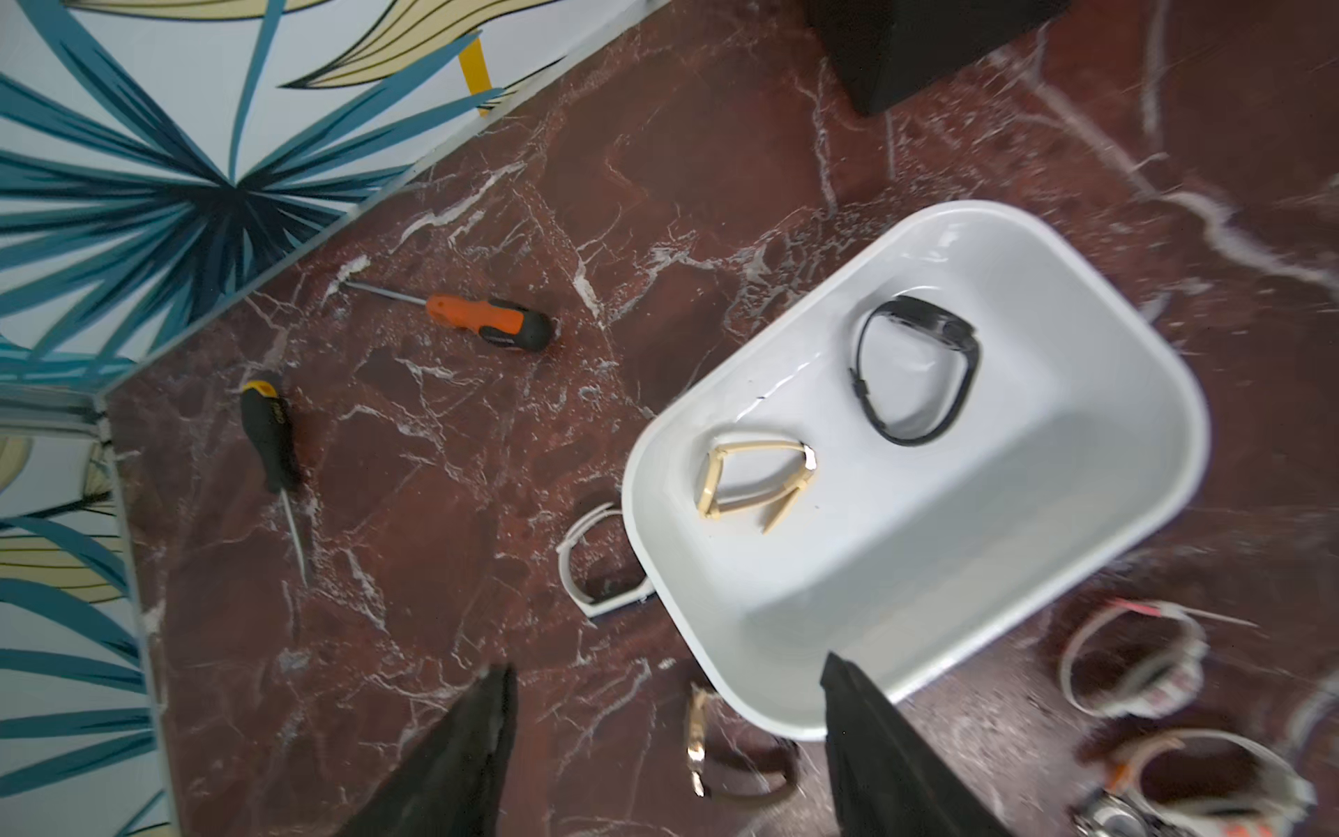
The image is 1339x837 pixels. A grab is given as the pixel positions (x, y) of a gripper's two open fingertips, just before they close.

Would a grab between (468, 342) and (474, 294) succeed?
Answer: Yes

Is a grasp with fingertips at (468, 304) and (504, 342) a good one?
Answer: No

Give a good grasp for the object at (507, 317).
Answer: [[478, 353], [493, 293]]

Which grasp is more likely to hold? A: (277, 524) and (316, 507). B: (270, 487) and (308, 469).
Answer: B

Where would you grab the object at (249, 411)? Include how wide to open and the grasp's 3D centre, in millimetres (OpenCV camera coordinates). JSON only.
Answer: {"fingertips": [[259, 466], [311, 441]], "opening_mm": 55, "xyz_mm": [-310, 28, 378]}

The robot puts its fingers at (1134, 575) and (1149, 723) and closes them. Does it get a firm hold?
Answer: Yes

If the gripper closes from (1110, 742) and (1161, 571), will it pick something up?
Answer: Yes

